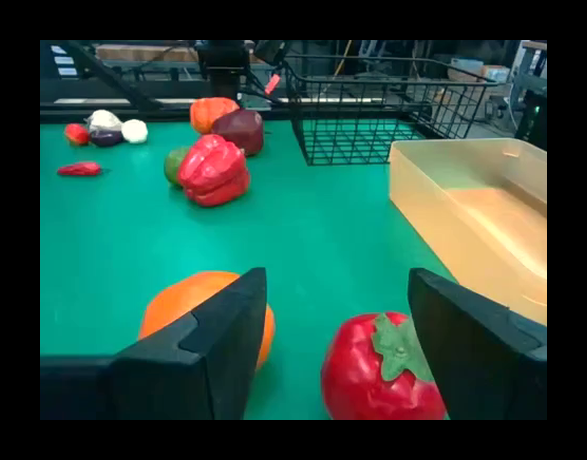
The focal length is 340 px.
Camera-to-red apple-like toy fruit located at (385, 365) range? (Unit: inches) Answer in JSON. {"estimate_in": 6.1}
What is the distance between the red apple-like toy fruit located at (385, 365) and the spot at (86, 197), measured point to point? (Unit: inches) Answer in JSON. {"estimate_in": 15.4}
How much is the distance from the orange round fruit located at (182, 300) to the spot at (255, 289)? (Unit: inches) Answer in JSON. {"estimate_in": 4.4}
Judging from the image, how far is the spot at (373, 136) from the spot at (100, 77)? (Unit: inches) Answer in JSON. {"estimate_in": 19.0}
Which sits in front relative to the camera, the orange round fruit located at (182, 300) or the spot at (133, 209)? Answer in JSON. {"estimate": "orange round fruit located at (182, 300)"}
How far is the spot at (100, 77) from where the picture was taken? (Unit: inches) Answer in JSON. {"estimate_in": 23.5}
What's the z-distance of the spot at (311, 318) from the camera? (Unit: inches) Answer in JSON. {"estimate_in": 10.2}
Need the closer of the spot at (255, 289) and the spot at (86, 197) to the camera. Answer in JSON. {"estimate": "spot at (255, 289)"}
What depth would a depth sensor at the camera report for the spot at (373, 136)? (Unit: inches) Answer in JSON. {"estimate_in": 24.3}
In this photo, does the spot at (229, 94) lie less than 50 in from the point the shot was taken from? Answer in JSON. {"estimate": true}
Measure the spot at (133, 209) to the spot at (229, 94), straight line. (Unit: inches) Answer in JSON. {"estimate_in": 13.9}
